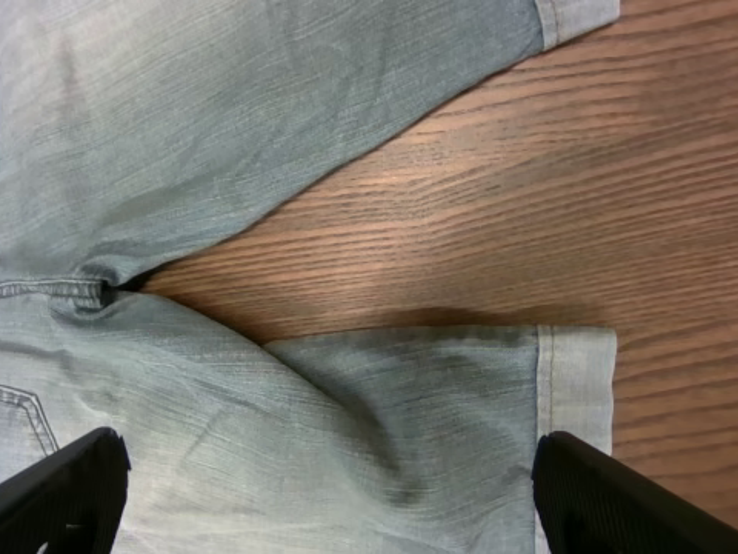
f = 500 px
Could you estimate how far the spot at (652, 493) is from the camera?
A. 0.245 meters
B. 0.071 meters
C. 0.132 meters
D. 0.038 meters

B

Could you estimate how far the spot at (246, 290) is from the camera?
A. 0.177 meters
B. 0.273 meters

B

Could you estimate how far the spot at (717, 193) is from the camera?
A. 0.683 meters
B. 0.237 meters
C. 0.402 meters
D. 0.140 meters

B

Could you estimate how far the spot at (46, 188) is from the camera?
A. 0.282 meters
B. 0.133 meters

A

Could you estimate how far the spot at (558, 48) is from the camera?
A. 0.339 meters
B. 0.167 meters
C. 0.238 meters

C

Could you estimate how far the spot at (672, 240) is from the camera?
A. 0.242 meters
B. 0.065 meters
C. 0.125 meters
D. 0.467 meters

A

